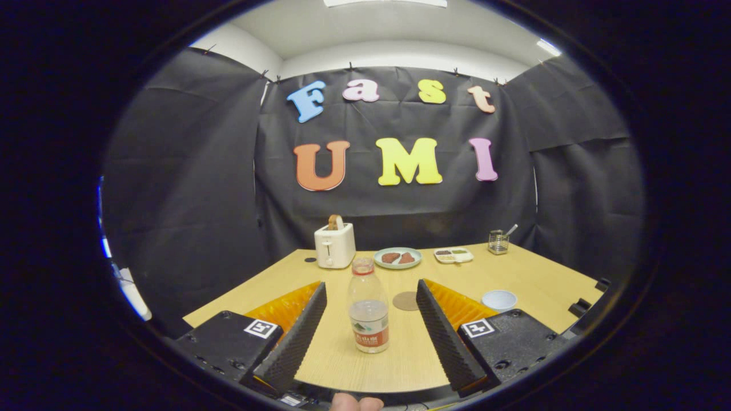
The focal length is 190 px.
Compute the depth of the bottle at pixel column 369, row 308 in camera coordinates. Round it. 0.22 metres.
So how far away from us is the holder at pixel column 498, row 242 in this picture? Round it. 0.66 metres.
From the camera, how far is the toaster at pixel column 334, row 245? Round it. 0.66 metres.
